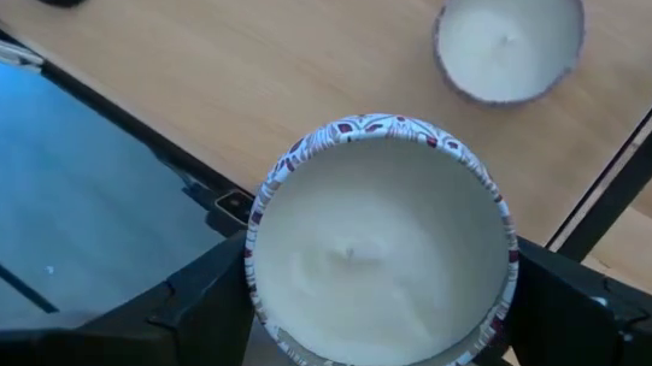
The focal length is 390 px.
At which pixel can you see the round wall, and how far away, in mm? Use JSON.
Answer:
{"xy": [265, 260], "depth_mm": 88}

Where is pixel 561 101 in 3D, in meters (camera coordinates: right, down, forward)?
(0.115, -0.040, 0.184)

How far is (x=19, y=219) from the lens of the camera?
166.9 cm

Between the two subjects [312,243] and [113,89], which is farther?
[113,89]

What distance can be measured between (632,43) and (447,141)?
0.15 m

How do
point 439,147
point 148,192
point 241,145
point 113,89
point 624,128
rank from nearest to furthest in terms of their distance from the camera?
point 439,147 → point 624,128 → point 241,145 → point 113,89 → point 148,192

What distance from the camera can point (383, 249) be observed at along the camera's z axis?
0.09 metres

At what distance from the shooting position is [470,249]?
88 mm

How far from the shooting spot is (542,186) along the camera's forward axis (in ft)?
0.64

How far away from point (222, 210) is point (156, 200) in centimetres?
113.7

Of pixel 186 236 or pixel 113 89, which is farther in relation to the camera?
pixel 186 236

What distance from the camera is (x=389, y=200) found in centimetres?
8.9

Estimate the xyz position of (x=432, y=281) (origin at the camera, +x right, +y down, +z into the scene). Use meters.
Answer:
(0.025, 0.023, 0.092)

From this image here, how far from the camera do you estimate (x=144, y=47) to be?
254mm

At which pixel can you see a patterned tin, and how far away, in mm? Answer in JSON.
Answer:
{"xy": [379, 249], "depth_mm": 92}

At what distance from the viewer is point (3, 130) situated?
1552 millimetres

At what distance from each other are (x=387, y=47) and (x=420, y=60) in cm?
1.9

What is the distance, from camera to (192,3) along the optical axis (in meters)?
0.24

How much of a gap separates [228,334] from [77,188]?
171.1cm
